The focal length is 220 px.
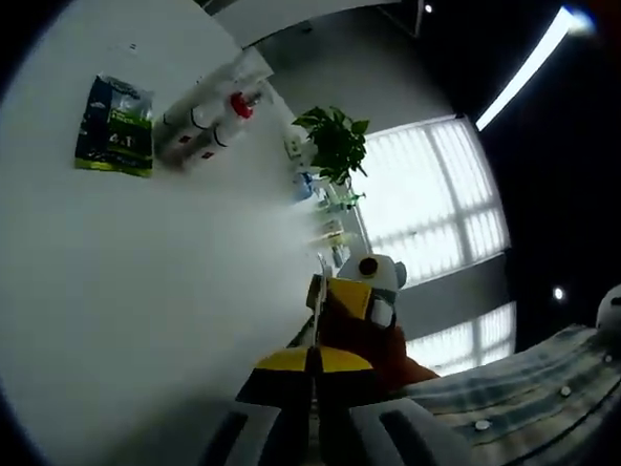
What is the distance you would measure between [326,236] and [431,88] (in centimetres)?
243.3

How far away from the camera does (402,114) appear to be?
2107 mm

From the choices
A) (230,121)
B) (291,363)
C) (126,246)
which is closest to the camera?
(291,363)

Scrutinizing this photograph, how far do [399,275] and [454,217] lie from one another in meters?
2.340

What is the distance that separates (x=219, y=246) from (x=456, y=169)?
2.584 metres

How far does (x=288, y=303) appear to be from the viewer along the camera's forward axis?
494mm

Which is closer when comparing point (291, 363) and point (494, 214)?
point (291, 363)

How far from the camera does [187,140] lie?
23.7 centimetres

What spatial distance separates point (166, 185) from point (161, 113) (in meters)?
0.129

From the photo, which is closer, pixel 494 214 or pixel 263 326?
pixel 263 326

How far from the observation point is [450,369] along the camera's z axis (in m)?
2.083

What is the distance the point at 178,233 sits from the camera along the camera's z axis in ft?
0.836

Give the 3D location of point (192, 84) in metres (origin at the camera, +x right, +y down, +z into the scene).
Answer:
(-0.250, -0.322, 0.346)

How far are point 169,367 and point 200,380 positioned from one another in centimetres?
4.8

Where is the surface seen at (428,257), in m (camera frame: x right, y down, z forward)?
(1.275, 0.253, 2.148)

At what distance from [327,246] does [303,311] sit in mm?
558

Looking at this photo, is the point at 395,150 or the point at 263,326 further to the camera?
the point at 395,150

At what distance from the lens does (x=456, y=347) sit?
2062mm

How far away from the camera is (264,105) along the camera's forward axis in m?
0.809

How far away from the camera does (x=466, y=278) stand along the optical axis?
6.674 ft

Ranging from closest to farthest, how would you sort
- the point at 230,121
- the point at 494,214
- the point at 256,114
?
the point at 230,121
the point at 256,114
the point at 494,214

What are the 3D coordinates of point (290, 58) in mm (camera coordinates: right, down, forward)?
(-278, -2393, 2326)

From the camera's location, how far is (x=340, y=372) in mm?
79
